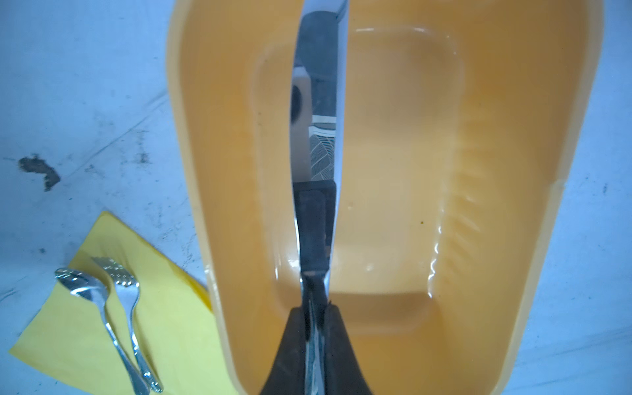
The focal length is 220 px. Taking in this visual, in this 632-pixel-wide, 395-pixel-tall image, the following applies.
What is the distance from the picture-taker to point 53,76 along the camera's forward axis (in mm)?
154

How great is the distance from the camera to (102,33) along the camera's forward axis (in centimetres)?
14.5

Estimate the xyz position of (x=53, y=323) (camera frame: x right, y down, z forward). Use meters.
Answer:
(-0.254, 0.122, 0.217)

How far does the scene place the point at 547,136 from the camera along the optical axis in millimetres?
99

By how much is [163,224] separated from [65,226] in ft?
0.289

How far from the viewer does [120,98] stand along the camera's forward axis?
15.6 centimetres

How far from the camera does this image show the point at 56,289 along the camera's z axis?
20.7 centimetres

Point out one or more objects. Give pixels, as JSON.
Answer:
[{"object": "knife", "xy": [318, 137]}]

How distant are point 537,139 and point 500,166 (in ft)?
0.074

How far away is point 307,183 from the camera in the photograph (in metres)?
0.074

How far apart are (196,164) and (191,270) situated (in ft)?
0.435

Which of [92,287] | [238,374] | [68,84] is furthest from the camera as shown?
[92,287]

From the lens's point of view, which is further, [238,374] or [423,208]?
[423,208]

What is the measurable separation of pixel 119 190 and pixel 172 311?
11.3 cm

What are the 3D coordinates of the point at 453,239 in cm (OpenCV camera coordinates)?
(10.3, 3.3, 16.2)

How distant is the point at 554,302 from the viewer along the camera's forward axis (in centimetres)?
18.5

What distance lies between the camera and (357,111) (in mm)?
149

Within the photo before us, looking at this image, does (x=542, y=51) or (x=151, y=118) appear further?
(x=151, y=118)
